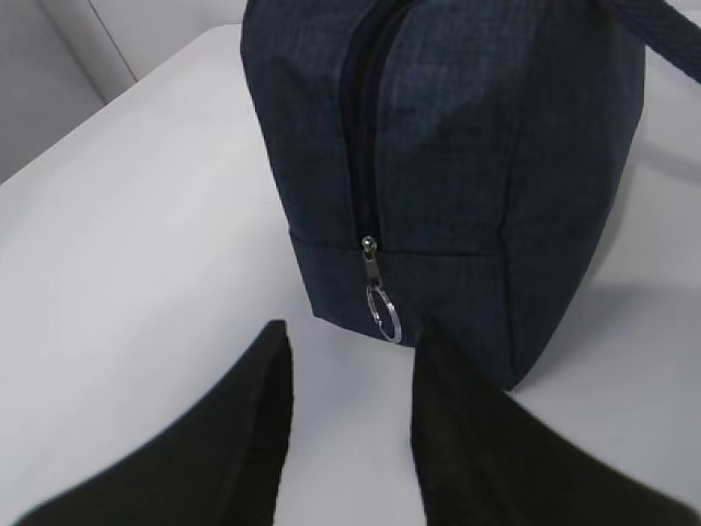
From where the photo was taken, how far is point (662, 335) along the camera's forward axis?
269mm

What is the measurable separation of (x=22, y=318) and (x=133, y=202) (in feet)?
0.44

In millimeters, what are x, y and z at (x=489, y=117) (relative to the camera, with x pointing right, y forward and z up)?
(44, 175, 41)

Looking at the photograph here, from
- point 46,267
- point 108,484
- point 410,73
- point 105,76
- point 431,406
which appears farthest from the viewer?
point 105,76

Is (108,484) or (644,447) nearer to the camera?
(108,484)

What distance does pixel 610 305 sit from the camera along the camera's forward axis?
0.29 metres

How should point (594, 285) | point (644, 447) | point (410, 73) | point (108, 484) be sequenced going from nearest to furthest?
point (108, 484) → point (410, 73) → point (644, 447) → point (594, 285)

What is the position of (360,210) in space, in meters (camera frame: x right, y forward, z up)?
(0.003, 0.223, 0.013)

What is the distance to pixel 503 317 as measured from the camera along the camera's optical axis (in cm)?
23.8

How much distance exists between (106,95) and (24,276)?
0.80 m

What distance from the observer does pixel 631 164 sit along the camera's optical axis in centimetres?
35.4

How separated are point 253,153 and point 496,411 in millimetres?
444

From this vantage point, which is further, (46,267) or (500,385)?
(46,267)

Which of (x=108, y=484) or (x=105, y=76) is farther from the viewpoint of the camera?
(x=105, y=76)

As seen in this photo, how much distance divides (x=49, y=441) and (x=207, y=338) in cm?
11.0

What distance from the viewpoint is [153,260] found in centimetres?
42.8

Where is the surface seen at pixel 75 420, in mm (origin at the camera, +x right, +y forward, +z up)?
(-173, 337, -110)

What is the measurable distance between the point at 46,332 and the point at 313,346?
0.724 feet

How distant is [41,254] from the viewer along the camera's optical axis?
48.4 cm

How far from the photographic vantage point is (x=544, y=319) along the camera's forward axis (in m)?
0.25

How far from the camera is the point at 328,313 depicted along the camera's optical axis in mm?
296

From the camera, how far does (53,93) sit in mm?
1069

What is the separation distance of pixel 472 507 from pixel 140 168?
0.54m
